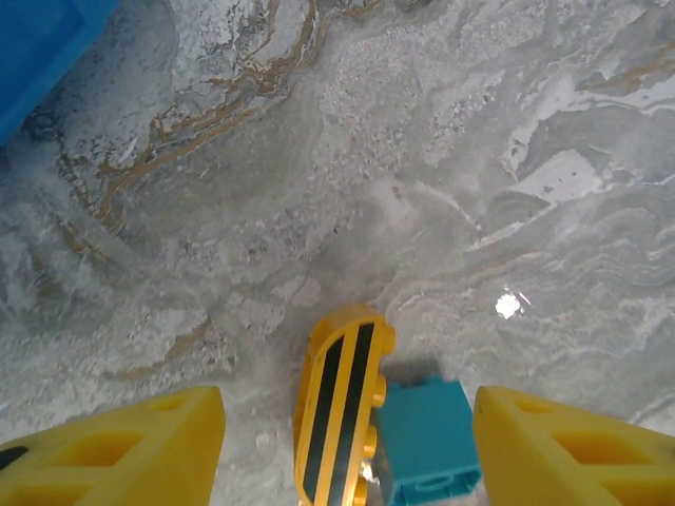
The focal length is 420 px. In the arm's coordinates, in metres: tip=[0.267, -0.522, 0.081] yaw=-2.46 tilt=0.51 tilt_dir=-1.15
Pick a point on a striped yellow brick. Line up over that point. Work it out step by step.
Striped yellow brick: at (340, 406)
Spot straight below the gripper: (336, 379)
Gap right in the image ≈ 0.001 m
Gap up in the image ≈ -0.008 m
Image right, in the arm's axes = (cos(yaw), sin(yaw)) = (cos(-2.46), sin(-2.46)) = (-0.777, -0.630)
Image up, in the arm's axes = (-sin(yaw), cos(yaw)) = (0.630, -0.777)
Move = gap right × image right + gap up × image up = 0.001 × (-0.777, -0.630) + (-0.008) × (0.630, -0.777) = (-0.006, 0.006) m
New position = tip + move = (0.267, -0.522) + (-0.006, 0.006) = (0.261, -0.516) m
Distance to move = √((-0.006)² + 0.006²) = 0.008 m
Lined up before the move (within 0.02 m)? 0.008 < 0.02, so yes
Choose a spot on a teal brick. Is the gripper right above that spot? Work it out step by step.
Teal brick: at (425, 438)
Spot straight below the gripper: (336, 379)
Gap right in the image ≈ 0.029 m
Gap up in the image ≈ -0.022 m
Image right, in the arm's axes = (cos(yaw), sin(yaw)) = (cos(-2.46), sin(-2.46)) = (-0.777, -0.630)
Image up, in the arm's axes = (-sin(yaw), cos(yaw)) = (0.630, -0.777)
Move = gap right × image right + gap up × image up = 0.029 × (-0.777, -0.630) + (-0.022) × (0.630, -0.777) = (-0.036, -0.001) m
New position = tip + move = (0.267, -0.522) + (-0.036, -0.001) = (0.231, -0.523) m
Distance to move = √((-0.036)² + (-0.001)²) = 0.036 m
Lined up (within 0.02 m)? 0.036 ≥ 0.02, so no
